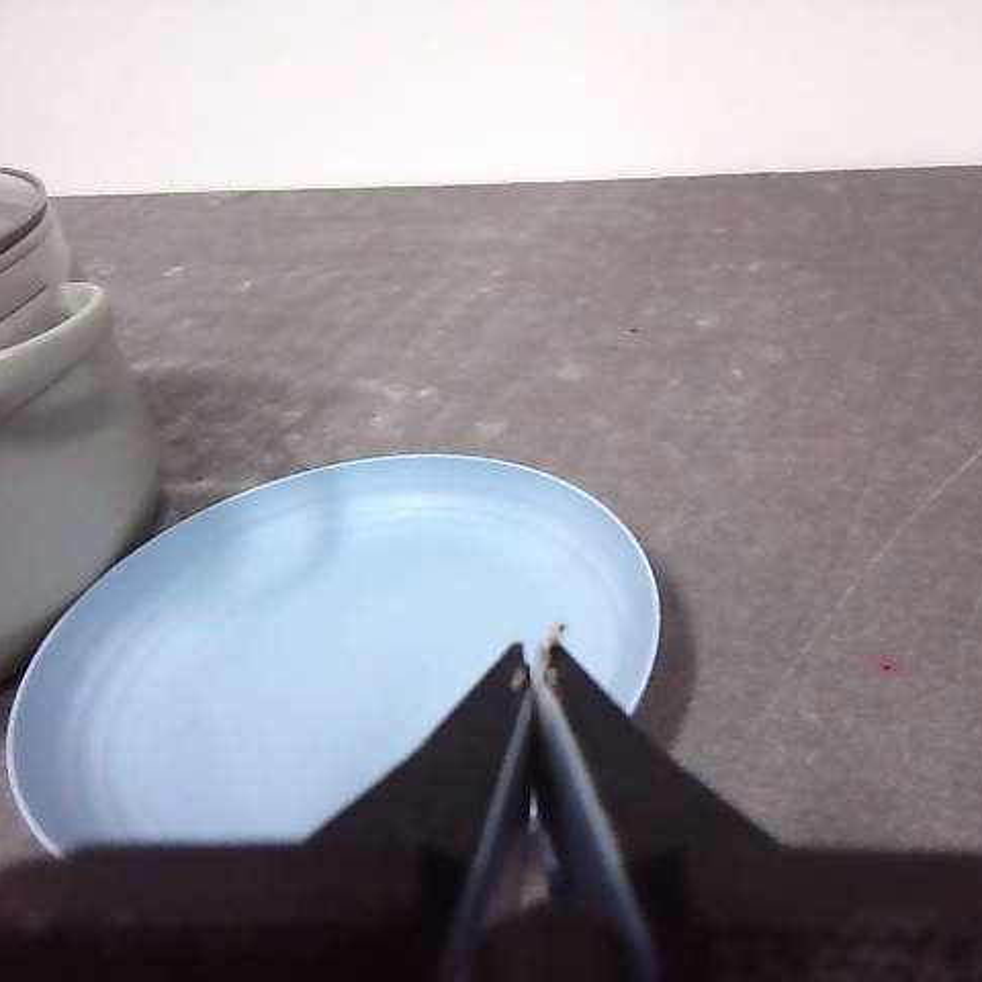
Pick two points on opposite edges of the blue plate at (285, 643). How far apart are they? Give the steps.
True size: about 20.0 cm
Opposite edges: (10, 767), (625, 527)
Size in the image = sqrt((625 - 10)^2 + (767 - 527)^2) = 660 px
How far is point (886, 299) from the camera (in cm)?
50.1
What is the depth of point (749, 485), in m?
0.374
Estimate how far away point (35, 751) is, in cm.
27.1
